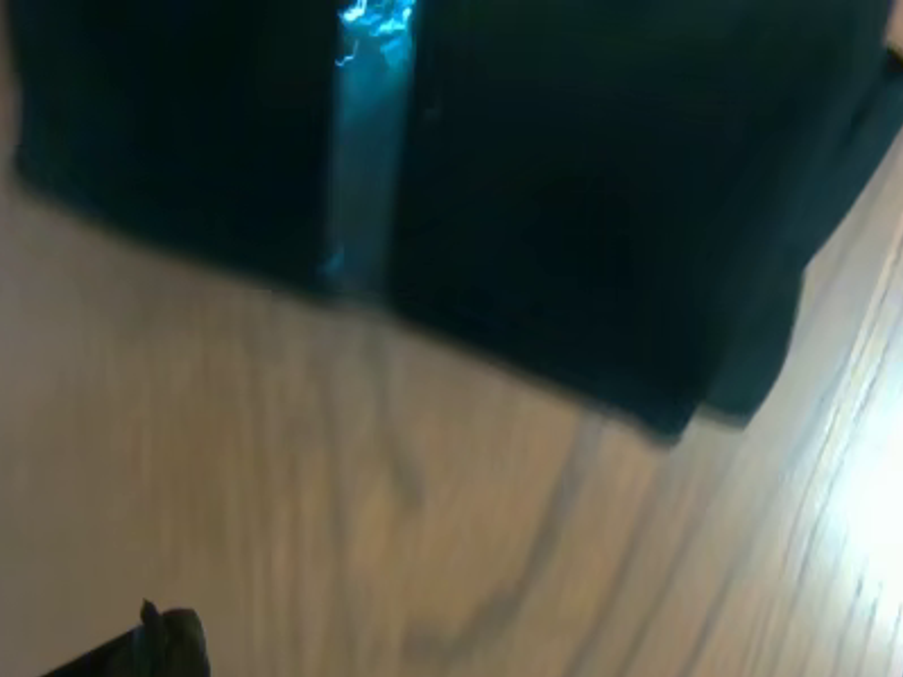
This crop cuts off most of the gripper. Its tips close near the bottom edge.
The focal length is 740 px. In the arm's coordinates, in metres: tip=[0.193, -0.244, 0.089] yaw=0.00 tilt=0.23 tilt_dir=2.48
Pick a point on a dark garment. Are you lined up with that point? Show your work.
Dark garment: pixel (648, 139)
Going straight down, the gripper lands at: (627, 428)
Offset right in the image ≈ 0.004 m
Offset up in the image ≈ 0.070 m
Image right, in the arm's axes = (cos(yaw), sin(yaw)) = (cos(0.00), sin(0.00)) = (1.000, 0.000)
Image up, in the arm's axes = (-sin(yaw), cos(yaw)) = (0.000, 1.000)
Move = offset right × image right + offset up × image up = 0.004 × (1.000, 0.000) + 0.070 × (0.000, 1.000) = (0.004, 0.070) m
Goal = tip + move = (0.193, -0.244) + (0.004, 0.070) = (0.197, -0.174) m
Length of the move = √(0.004² + 0.070²) = 0.070 m
Lined up (within 0.02 m)? 0.070 ≥ 0.02, so no
